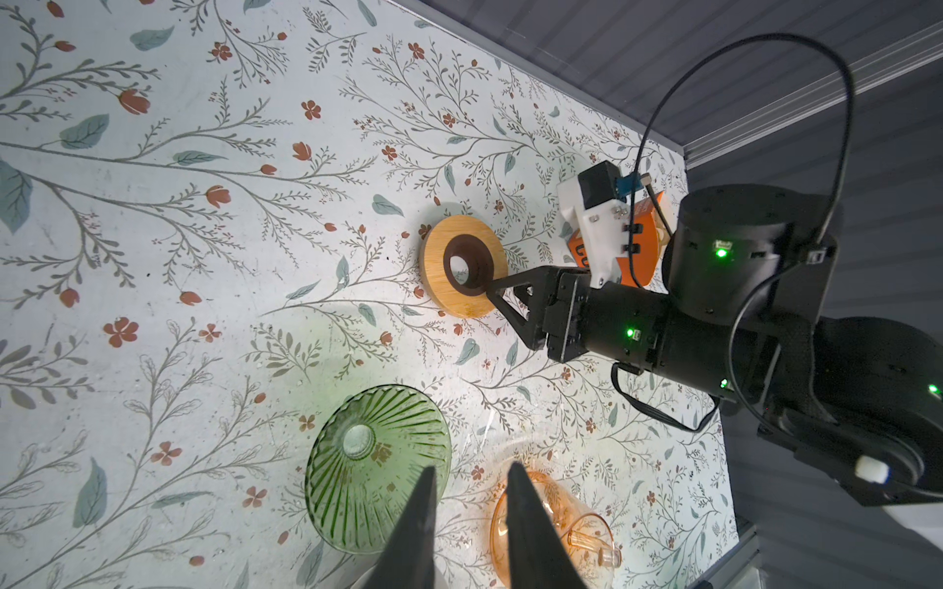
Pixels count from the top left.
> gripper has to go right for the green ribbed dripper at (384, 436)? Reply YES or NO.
NO
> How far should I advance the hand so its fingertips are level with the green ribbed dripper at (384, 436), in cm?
roughly 14.3 cm
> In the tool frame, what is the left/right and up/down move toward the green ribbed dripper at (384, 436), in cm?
left by 7.2 cm and down by 14.2 cm
